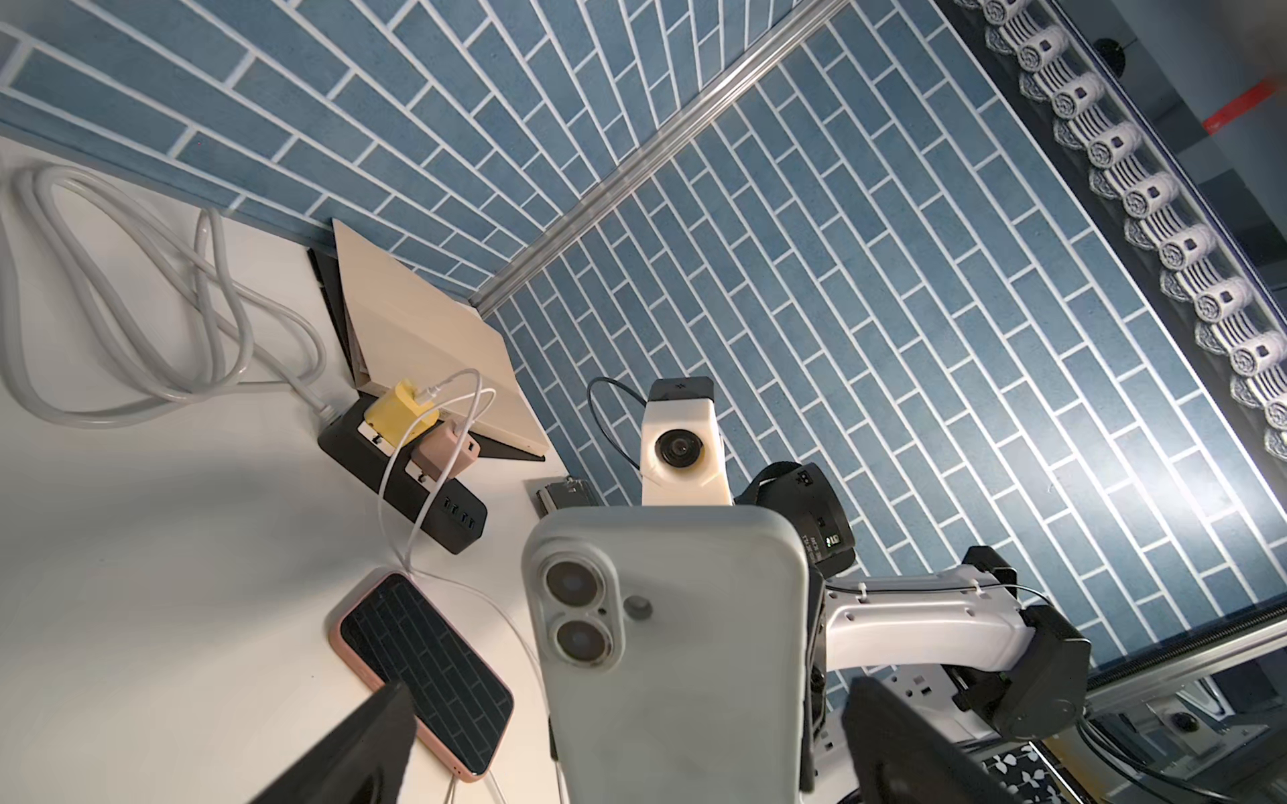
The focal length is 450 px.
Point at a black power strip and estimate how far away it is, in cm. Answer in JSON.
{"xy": [453, 523], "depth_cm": 42.3}
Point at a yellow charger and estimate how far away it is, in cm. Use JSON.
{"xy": [391, 414], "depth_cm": 38.6}
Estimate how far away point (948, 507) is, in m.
0.69
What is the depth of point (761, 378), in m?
0.76
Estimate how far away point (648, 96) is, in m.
0.67
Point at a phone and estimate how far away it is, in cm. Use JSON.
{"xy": [395, 640], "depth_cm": 33.3}
